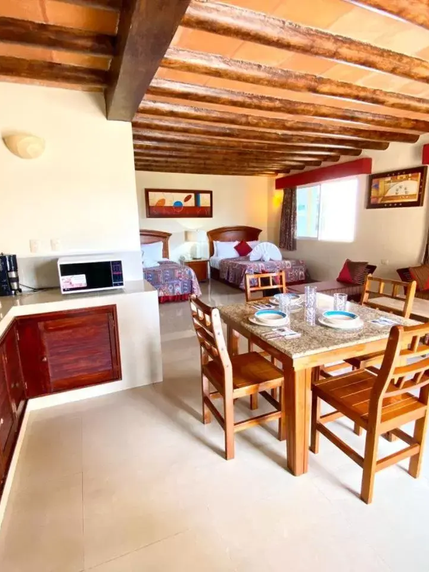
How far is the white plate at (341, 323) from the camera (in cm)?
176.8
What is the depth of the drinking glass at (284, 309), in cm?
212.7
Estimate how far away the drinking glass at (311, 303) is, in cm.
199.2
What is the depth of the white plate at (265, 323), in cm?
183.2
